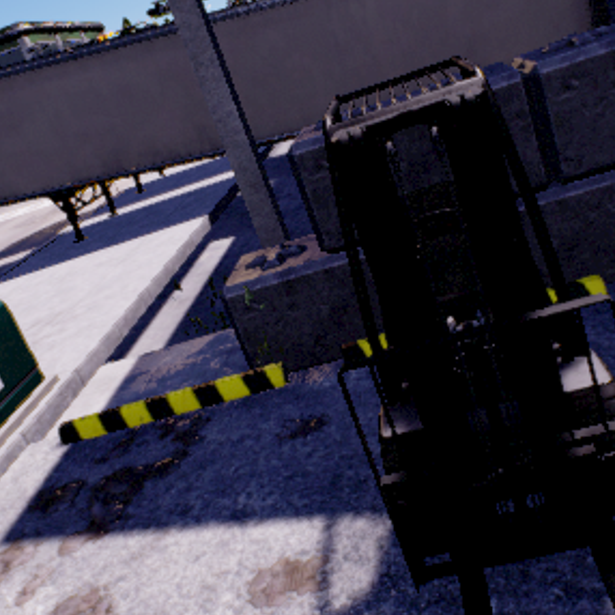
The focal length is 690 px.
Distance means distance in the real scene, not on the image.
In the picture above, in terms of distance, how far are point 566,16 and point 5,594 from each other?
13.3 m

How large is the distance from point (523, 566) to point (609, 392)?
3.09 feet

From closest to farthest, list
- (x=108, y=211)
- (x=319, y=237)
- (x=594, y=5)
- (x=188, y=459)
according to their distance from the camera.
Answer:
(x=188, y=459)
(x=319, y=237)
(x=594, y=5)
(x=108, y=211)

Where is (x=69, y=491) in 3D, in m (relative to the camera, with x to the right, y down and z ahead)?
(-1.88, 1.44, 5.61)

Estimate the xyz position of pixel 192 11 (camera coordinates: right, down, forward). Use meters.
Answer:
(-1.03, -2.68, 6.10)

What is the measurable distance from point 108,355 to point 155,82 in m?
7.88

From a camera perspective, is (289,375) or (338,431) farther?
(289,375)

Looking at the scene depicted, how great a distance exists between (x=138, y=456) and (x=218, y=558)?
1.76 meters

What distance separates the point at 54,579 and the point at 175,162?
37.9 ft

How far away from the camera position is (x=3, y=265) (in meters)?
18.4

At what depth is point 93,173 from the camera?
1526 centimetres

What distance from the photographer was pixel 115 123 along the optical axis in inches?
582

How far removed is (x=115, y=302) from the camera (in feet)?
32.6

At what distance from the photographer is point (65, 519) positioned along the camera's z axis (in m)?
5.24

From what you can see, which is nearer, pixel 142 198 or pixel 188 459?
pixel 188 459

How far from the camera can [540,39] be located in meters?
13.3

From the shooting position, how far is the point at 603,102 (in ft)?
16.8

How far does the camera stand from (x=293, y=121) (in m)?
14.4

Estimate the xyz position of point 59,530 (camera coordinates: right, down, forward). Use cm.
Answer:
(-179, 159, 514)

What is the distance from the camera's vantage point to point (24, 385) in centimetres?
722

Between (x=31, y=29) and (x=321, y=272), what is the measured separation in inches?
3286

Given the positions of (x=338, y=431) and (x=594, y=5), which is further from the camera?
(x=594, y=5)

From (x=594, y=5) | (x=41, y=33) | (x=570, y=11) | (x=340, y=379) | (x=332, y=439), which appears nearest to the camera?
(x=340, y=379)
